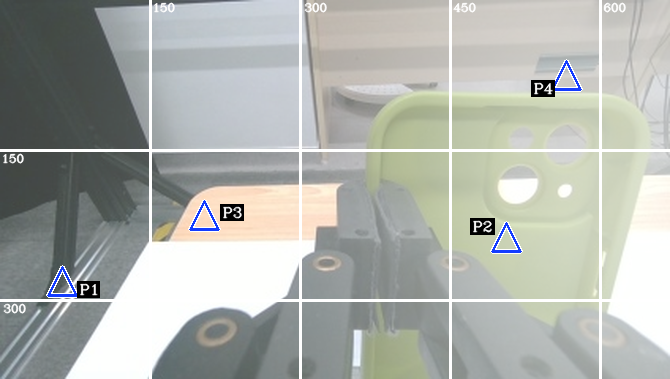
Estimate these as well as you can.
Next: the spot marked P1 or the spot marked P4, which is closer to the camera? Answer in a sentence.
The spot marked P1 sits closer.
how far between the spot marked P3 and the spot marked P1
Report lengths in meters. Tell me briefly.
roughly 1.039 m
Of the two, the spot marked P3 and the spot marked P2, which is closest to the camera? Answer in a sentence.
The spot marked P2 is the nearer one.
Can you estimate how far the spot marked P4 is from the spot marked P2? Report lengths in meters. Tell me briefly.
Straight line: 1.447 m.
